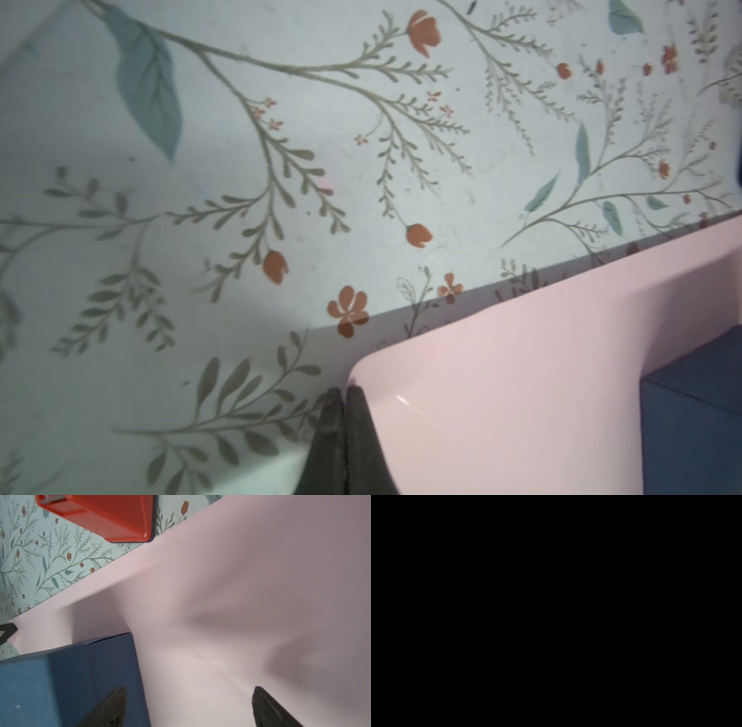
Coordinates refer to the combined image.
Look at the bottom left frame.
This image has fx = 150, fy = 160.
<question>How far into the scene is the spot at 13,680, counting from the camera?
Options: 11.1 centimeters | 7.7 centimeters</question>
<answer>11.1 centimeters</answer>
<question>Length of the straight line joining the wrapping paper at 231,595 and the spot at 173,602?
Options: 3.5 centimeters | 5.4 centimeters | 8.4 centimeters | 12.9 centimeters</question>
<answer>5.4 centimeters</answer>
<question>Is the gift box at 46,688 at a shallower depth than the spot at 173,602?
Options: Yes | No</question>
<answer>Yes</answer>
